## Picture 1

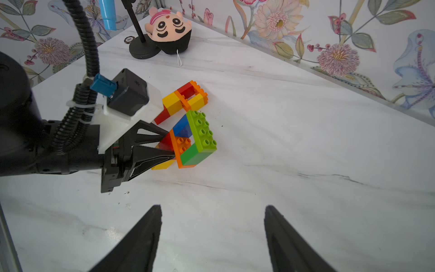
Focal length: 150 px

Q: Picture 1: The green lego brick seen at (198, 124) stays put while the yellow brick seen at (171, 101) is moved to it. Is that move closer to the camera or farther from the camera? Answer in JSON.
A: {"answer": "closer"}
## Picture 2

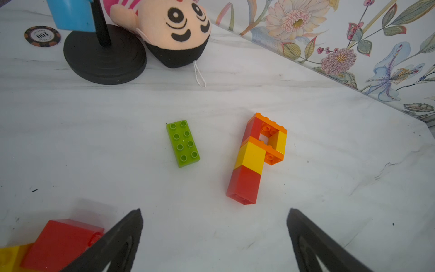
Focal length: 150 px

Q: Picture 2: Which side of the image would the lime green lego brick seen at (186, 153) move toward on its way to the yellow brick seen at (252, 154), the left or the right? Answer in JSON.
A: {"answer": "right"}
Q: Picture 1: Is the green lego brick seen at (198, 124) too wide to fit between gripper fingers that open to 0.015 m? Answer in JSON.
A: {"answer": true}
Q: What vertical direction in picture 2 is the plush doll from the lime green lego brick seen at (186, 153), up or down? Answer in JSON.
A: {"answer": "up"}
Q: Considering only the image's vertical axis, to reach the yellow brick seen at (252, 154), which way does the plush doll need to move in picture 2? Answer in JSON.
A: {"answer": "down"}
